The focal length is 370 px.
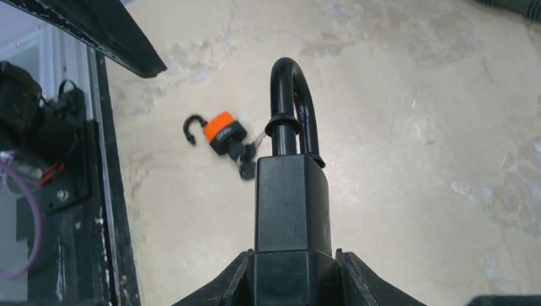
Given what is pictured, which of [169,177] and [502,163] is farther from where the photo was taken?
[169,177]

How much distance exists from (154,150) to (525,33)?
48.4 cm

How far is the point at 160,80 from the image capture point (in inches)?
22.37

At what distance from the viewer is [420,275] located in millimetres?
333

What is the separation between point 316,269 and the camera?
0.321 ft

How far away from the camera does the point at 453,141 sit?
37.8 centimetres

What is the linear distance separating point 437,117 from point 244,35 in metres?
0.302

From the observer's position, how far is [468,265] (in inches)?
12.67

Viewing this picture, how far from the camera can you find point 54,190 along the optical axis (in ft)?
1.718

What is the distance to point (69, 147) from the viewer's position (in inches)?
21.15

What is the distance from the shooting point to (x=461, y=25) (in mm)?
437

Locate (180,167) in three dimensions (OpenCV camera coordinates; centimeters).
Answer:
(-11.5, 2.0, 48.4)

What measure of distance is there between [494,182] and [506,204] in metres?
0.025

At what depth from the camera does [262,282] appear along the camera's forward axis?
10.0 centimetres

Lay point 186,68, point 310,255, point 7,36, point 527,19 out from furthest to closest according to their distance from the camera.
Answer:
point 7,36 → point 186,68 → point 527,19 → point 310,255

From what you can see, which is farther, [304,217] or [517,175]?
[517,175]

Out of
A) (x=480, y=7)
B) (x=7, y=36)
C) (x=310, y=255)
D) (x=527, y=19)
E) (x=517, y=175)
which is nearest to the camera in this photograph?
(x=310, y=255)

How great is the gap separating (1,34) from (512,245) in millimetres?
868

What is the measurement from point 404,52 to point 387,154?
141 mm

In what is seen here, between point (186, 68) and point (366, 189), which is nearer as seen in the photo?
point (366, 189)

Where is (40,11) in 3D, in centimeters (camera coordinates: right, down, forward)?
(-8.7, -5.3, 14.9)

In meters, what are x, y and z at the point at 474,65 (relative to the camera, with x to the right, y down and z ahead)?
(0.237, -0.102, 0.408)

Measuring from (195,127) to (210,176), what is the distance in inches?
3.16
